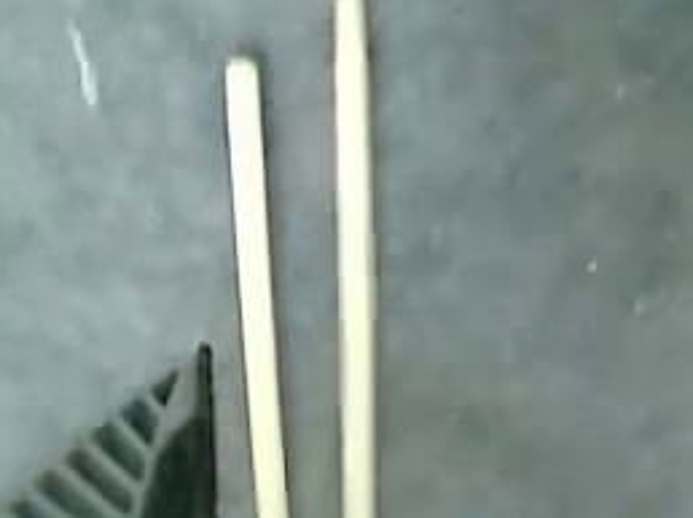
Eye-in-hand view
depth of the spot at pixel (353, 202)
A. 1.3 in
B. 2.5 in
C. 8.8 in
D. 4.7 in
C
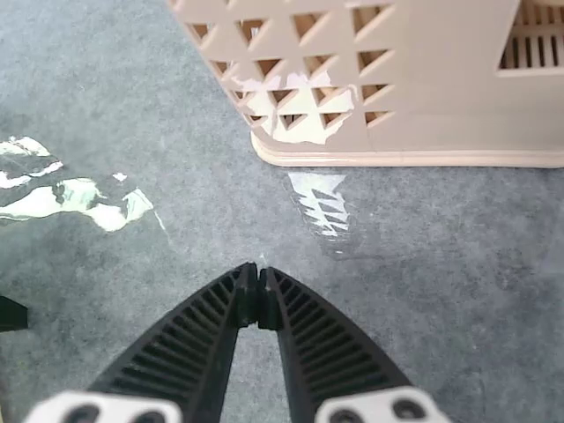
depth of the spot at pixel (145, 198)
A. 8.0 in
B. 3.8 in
A
